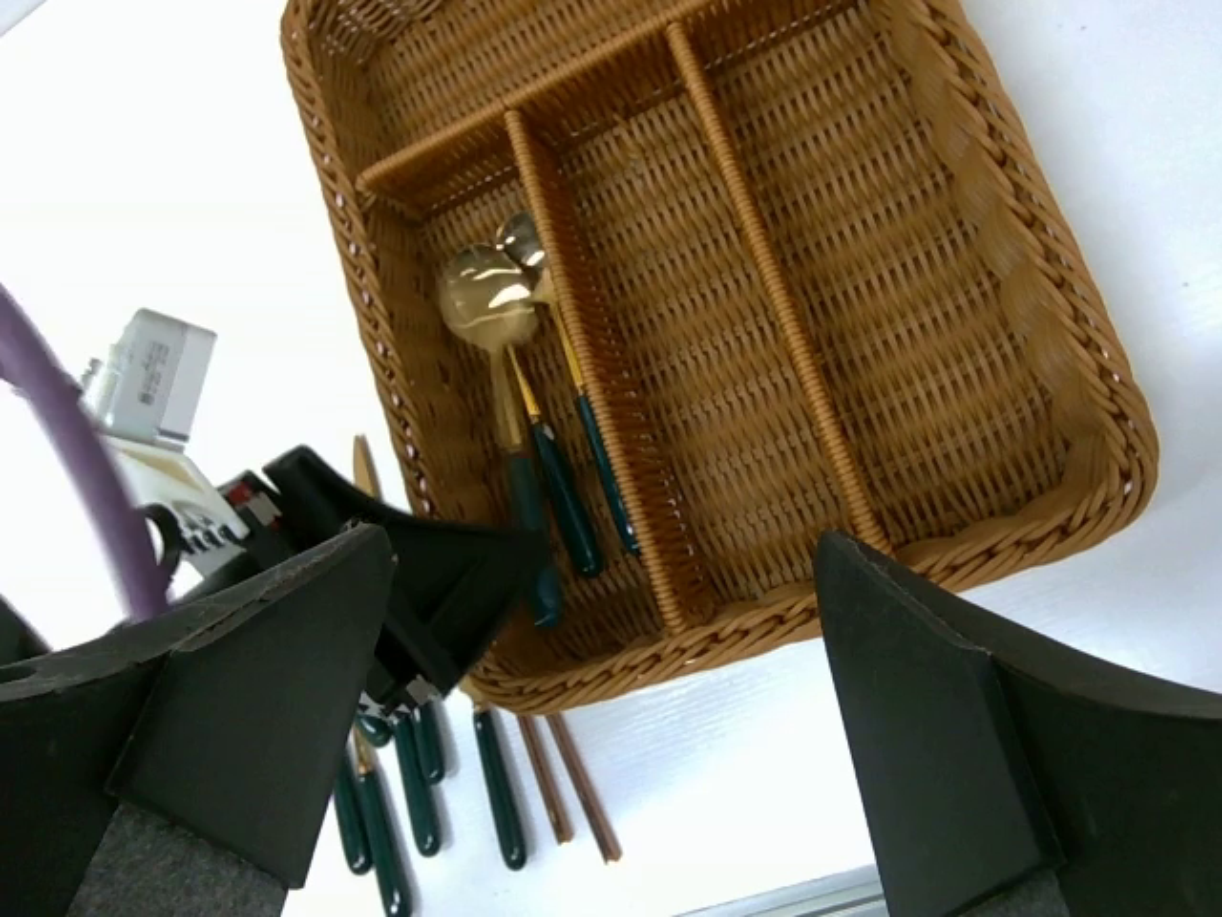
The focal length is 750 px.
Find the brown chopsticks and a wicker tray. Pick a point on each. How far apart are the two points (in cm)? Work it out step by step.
Brown chopsticks: at (583, 788), depth: about 38.0 cm
Wicker tray: at (1070, 363), depth: about 28.4 cm
Gap in the image plane: about 28.0 cm
Depth gap = 38.0 - 28.4 = 9.6 cm
Distance = sqrt(gap in the image plane^2 + depth gap^2) = sqrt(28.0^2 + 9.6^2) = 29.6 cm
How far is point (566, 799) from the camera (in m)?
0.38
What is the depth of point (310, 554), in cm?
12.4
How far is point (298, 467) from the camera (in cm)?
24.1
